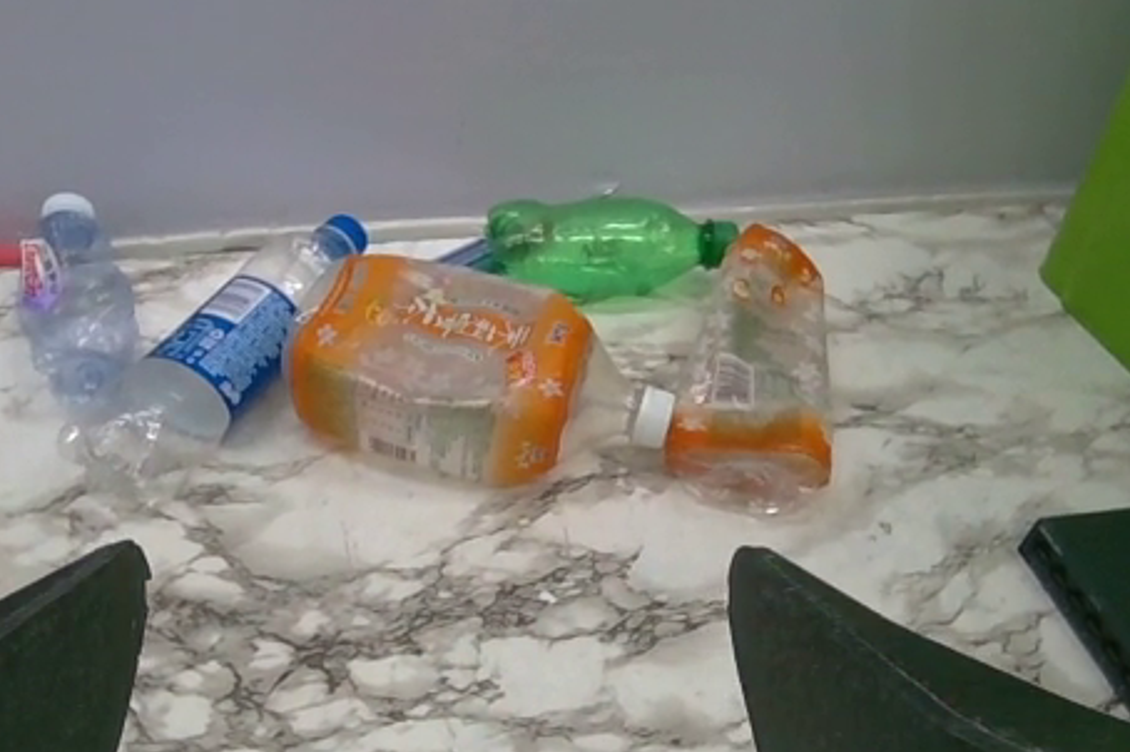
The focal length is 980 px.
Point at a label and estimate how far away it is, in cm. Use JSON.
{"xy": [232, 339], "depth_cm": 51.2}
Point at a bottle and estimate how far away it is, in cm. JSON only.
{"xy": [752, 422], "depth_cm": 51.0}
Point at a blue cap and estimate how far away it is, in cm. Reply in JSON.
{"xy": [342, 222], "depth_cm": 60.6}
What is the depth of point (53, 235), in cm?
60.6
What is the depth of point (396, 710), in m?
0.423
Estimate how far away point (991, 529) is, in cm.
50.9
